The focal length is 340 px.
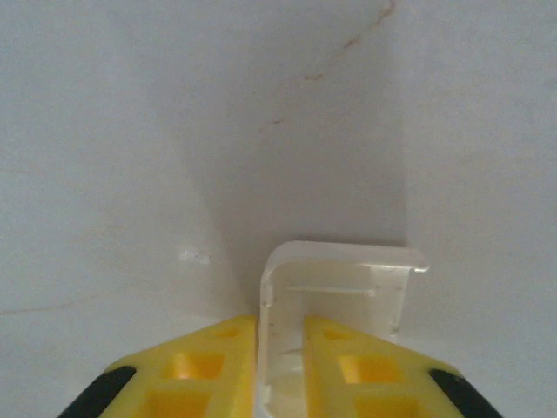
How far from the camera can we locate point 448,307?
91mm

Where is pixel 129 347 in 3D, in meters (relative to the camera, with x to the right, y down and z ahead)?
(-0.046, 0.044, 0.107)

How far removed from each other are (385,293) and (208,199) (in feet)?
0.17

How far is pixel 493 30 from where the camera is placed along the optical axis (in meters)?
0.07

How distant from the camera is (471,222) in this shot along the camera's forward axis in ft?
0.27

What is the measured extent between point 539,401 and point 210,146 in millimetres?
119

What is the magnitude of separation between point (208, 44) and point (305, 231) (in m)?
0.05

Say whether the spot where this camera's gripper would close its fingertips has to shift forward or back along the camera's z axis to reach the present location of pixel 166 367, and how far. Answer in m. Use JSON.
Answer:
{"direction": "back", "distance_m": 0.029}

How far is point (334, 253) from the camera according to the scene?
0.266ft

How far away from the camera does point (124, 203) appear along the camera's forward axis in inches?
3.46

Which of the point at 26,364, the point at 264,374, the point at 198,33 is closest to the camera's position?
the point at 198,33

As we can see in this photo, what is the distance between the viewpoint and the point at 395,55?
0.229 ft

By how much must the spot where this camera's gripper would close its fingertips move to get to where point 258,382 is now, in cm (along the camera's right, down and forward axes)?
(-0.7, 1.5, 0.2)

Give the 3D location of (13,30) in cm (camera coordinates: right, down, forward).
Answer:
(-5.8, -3.9, 7.4)

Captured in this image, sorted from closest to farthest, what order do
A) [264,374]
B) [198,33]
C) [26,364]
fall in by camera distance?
[198,33] → [264,374] → [26,364]

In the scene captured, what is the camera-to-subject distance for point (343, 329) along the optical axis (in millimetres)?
80

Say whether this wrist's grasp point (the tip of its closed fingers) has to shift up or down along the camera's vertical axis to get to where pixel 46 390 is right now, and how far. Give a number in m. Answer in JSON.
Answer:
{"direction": "down", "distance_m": 0.030}

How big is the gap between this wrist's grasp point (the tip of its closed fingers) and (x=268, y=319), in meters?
0.009

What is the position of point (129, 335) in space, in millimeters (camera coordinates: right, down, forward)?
(-46, 39, 105)

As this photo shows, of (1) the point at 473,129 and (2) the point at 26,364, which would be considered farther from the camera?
(2) the point at 26,364

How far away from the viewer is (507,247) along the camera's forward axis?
3.28 inches

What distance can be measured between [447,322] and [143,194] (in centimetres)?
8.8

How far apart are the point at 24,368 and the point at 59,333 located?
2.3cm

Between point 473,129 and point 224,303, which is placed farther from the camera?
point 224,303

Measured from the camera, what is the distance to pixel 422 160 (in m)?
0.08

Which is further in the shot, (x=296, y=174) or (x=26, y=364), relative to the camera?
(x=26, y=364)

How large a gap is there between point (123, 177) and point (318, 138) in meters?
0.05
